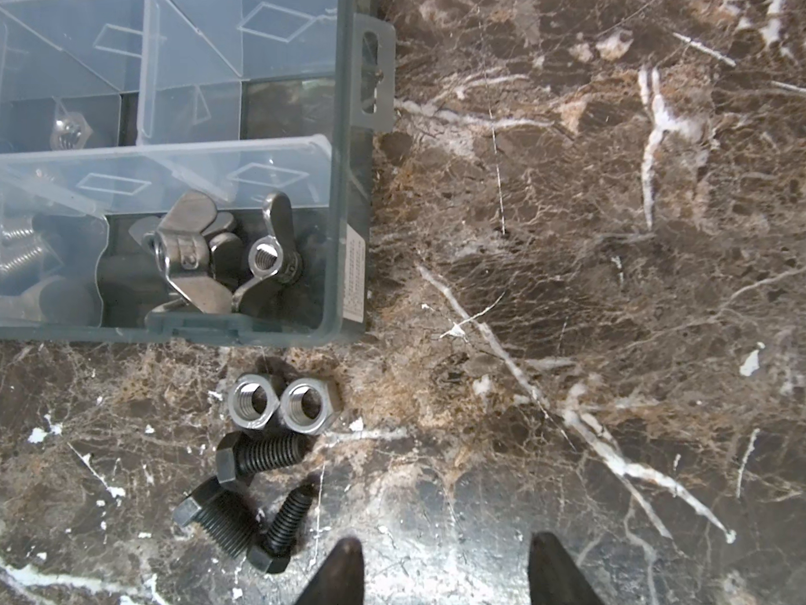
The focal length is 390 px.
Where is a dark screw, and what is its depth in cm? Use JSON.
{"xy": [214, 507], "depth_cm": 17.4}
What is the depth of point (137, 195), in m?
0.182
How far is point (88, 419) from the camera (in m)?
0.204
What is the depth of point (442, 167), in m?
0.189
